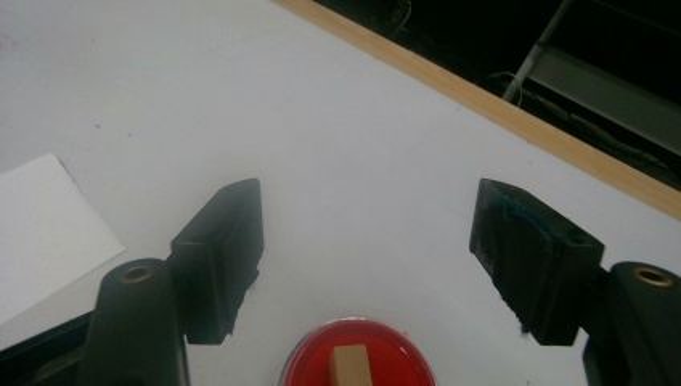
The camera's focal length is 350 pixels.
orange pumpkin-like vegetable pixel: Not in view.
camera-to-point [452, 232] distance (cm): 26
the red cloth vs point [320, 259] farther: Not in the image.
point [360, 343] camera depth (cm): 18
